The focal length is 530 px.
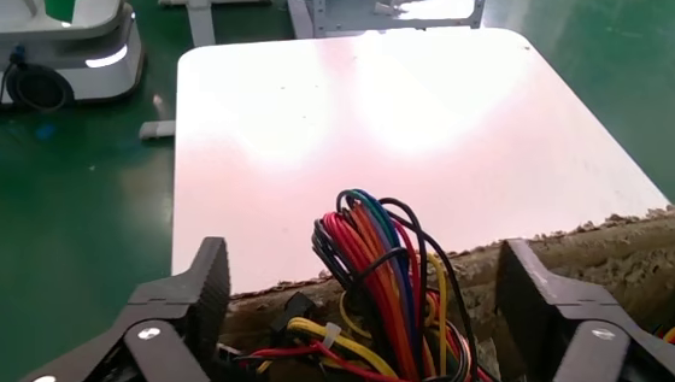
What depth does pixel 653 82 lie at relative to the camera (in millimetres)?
2040

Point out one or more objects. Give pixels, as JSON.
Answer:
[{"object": "power supply", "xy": [401, 338]}]

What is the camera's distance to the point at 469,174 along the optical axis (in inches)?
25.73

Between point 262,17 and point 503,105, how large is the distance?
6.098ft

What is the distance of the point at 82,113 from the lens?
1.922 m

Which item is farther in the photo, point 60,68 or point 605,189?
point 60,68

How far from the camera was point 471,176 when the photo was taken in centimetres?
64.9

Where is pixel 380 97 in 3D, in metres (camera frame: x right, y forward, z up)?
(0.062, 0.780, 0.135)

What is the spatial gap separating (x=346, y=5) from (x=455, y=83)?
40.04 inches

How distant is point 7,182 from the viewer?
165.7cm

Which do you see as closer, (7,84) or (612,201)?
(612,201)

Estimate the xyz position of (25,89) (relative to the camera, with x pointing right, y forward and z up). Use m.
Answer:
(-1.074, 1.815, 0.347)

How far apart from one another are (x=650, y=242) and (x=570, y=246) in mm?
39

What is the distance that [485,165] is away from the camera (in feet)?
2.176

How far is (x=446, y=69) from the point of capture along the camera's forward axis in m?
0.832

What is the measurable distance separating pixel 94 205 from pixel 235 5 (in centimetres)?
132.3

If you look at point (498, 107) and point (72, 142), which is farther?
point (72, 142)

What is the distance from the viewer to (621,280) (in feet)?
0.727
